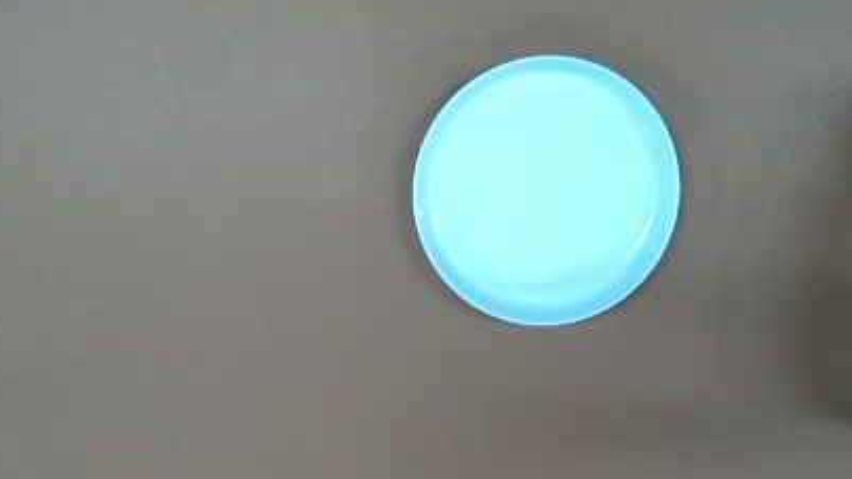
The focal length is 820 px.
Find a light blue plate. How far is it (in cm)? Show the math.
Pixel: (547, 176)
Endpoints: (546, 55), (546, 323)
Apparent size = 323 − 55 = 268 px
Actual size ≈ 18.4 cm
Distance = focal length × actual size ÷ apparent size = 820 × 18.4 ÷ 268 = 56.3 cm
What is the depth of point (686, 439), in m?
0.62
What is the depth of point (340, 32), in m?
0.57
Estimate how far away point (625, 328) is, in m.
0.60
